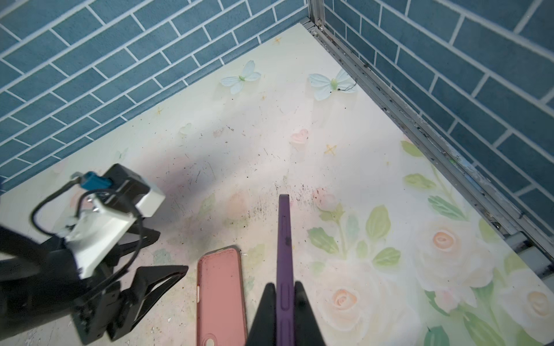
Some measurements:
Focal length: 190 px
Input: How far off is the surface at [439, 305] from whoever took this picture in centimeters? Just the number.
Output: 23.7
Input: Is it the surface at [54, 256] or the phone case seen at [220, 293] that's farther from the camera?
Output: phone case seen at [220, 293]
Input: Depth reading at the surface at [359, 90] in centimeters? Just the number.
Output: 39.9
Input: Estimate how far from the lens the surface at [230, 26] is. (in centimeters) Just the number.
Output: 52.6
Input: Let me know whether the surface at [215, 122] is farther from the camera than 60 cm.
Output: nope
